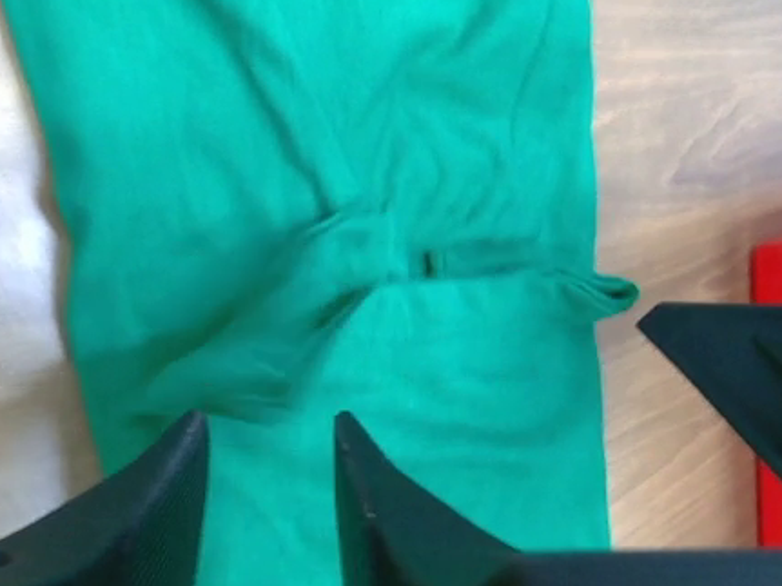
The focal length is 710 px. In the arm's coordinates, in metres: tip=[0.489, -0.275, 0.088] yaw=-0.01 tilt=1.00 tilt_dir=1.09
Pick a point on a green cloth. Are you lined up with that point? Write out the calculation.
Green cloth: pixel (314, 100)
Going straight down, the gripper lands at: (154, 400)
Gap right in the image ≈ 0.054 m
Gap up in the image ≈ 0.091 m
Image right, in the arm's axes = (cos(yaw), sin(yaw)) = (cos(-0.01), sin(-0.01)) = (1.000, -0.010)
Image up, in the arm's axes = (-sin(yaw), cos(yaw)) = (0.010, 1.000)
Move = gap right × image right + gap up × image up = 0.054 × (1.000, -0.010) + 0.091 × (0.010, 1.000) = (0.055, 0.090) m
Target = tip + move = (0.489, -0.275) + (0.055, 0.090) = (0.544, -0.185) m
Distance to move = √(0.055² + 0.090²) = 0.105 m
Lined up (within 0.02 m)? 0.105 ≥ 0.02, so no
